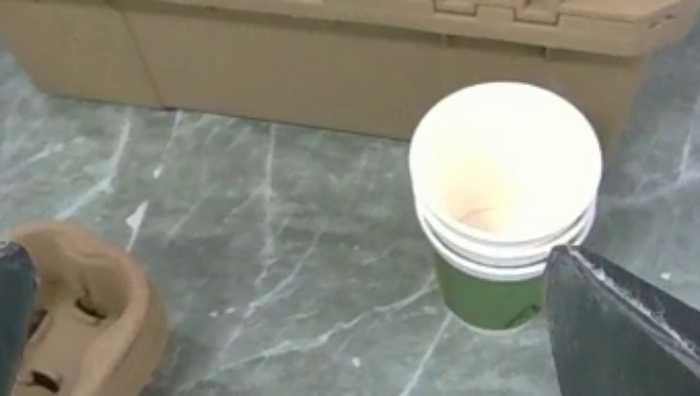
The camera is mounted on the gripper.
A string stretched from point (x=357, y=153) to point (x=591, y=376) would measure 48.4 cm.
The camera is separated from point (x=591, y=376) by 12.7 cm.
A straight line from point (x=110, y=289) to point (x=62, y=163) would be 16.7 cm long.
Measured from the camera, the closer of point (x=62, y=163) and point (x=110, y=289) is point (x=110, y=289).
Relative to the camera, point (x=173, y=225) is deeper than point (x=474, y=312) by 8.8 cm.
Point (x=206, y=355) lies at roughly 54.1 cm from the camera.
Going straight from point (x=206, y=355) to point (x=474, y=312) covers 16.3 cm.
